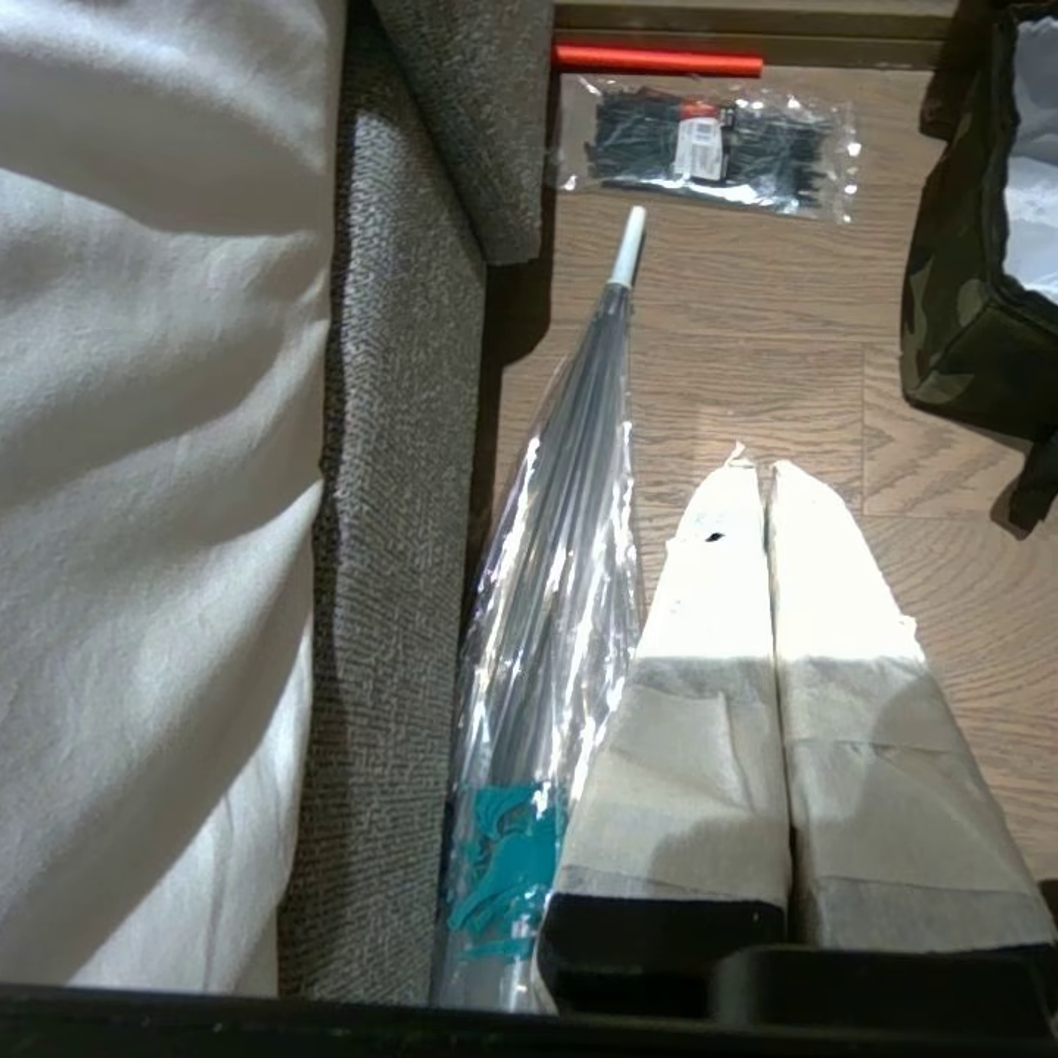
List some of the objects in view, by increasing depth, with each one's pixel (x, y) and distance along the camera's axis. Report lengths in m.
- clear plastic umbrella: [554, 628], 0.621 m
- black cable tie pack: [753, 147], 0.745 m
- red stick: [576, 58], 0.753 m

